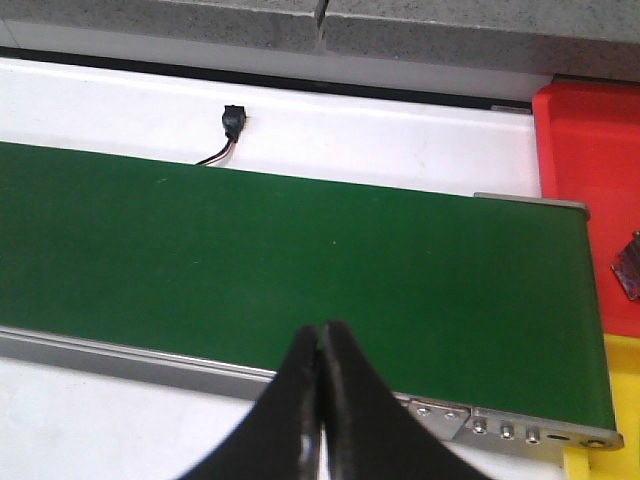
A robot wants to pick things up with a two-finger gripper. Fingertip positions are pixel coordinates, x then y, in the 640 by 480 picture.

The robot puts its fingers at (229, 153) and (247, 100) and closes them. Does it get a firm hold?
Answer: No

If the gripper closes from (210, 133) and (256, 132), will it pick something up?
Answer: No

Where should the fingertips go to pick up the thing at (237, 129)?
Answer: [[216, 115], [251, 131]]

